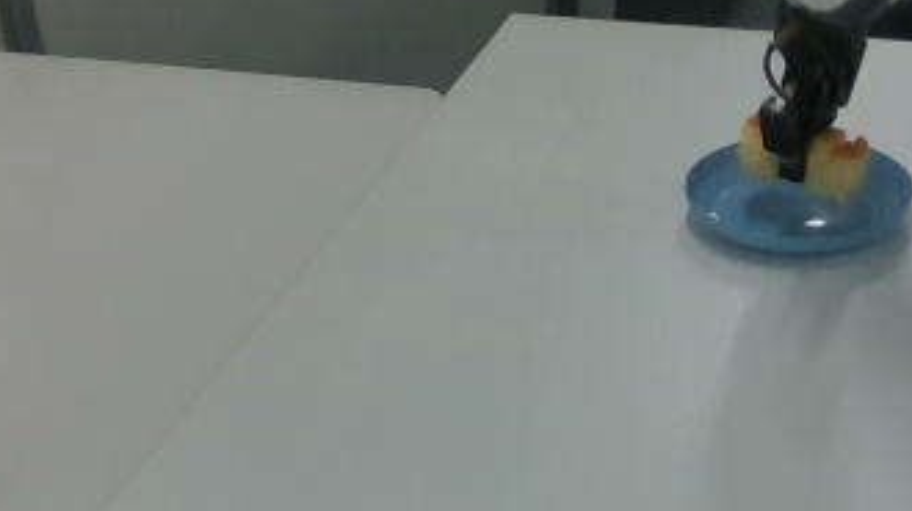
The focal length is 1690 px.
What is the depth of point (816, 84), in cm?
139.4
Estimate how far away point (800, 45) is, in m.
1.359
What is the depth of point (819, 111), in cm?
140.9
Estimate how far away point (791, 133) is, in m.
1.394
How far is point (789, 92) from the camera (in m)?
1.385
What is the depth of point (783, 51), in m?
1.377
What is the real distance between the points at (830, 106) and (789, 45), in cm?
10.0
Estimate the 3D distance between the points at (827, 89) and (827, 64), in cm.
3.6
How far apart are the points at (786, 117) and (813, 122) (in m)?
0.047
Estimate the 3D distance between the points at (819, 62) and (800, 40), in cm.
2.5
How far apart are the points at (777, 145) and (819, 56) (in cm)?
8.9
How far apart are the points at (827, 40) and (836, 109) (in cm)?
11.4
